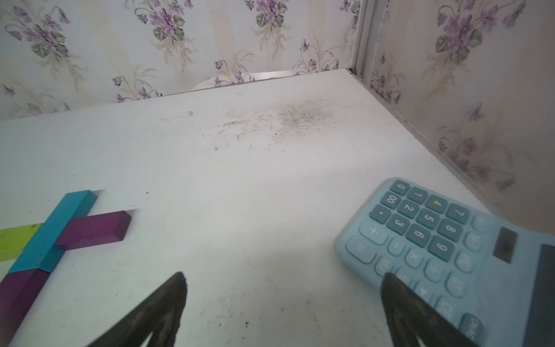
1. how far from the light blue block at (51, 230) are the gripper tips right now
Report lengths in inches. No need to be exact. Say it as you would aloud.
eleven inches
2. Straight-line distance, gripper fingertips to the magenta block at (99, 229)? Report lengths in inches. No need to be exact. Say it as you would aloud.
nine inches
